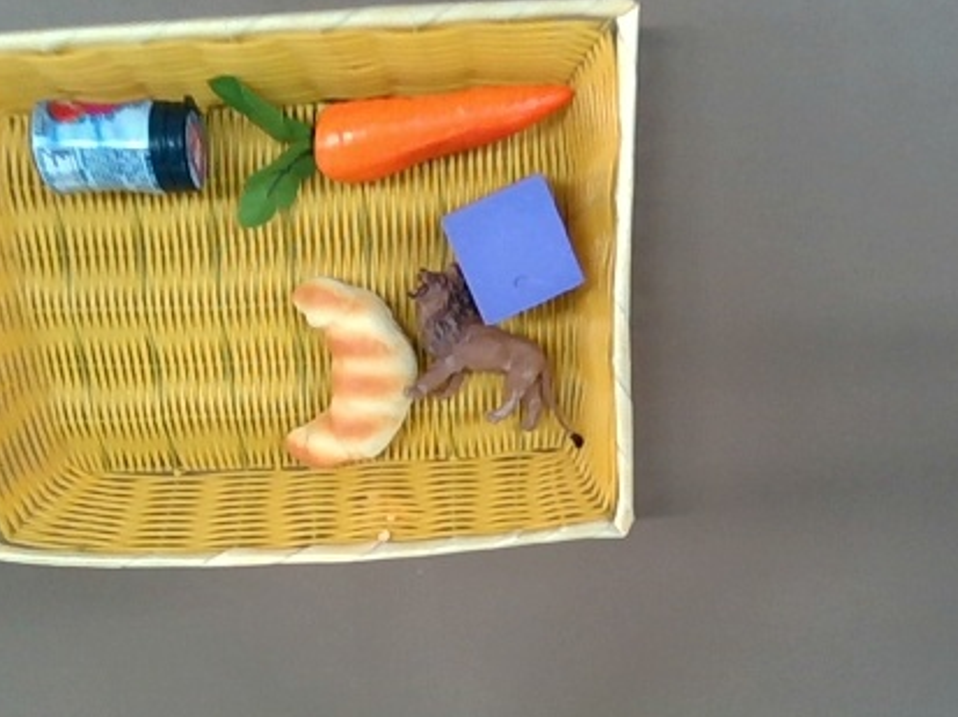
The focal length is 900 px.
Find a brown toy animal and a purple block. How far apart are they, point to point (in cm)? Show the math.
Brown toy animal: at (465, 346), depth ~ 51.9 cm
Purple block: at (511, 242), depth ~ 47.7 cm
Difference across the image ~ 5.7 cm
Depth difference = 51.9 - 47.7 = 4.2 cm
Total distance = sqrt(difference across the image**2 + depth difference**2) = sqrt(5.7**2 + 4.2**2) = 7.1 cm
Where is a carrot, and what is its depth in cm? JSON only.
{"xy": [363, 142], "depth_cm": 47.4}
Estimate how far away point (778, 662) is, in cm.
63.4
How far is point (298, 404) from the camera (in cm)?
55.5
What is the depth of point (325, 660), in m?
0.623
